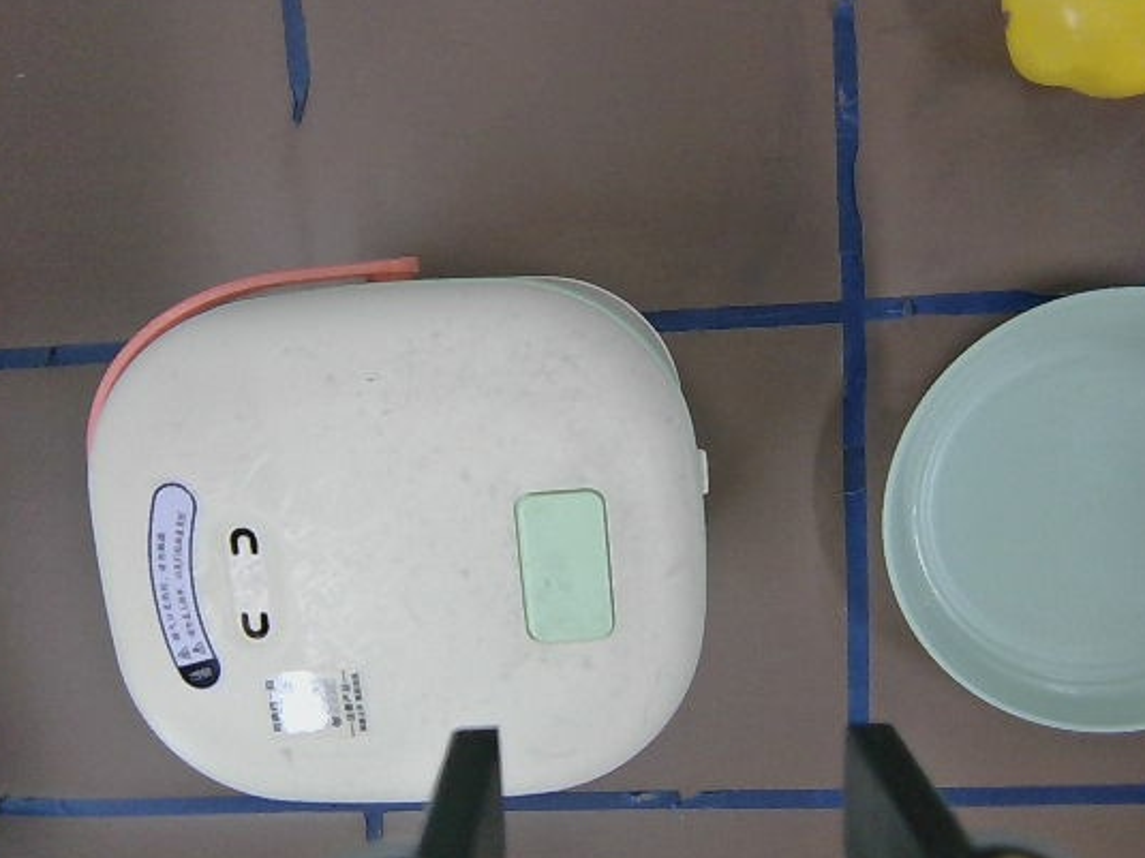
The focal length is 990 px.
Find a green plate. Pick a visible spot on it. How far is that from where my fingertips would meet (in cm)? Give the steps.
Where the fingertips would meet: pixel (672, 784), depth ≈ 16.0 cm
Green plate: pixel (1079, 521), depth ≈ 45.0 cm
Ahead = object depth − fingertip depth = 45.0 − 16.0 = 29.0 cm
Right of the fingertips ≈ 20.5 cm
Down from the fingertips ≈ -1.1 cm
Distance = √(ahead² + right² + down²) = √(29.0² + 20.5² + (-1.1)²) = 35.5 cm
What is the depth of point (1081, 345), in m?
0.433
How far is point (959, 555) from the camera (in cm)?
45.3
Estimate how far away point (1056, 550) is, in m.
0.453
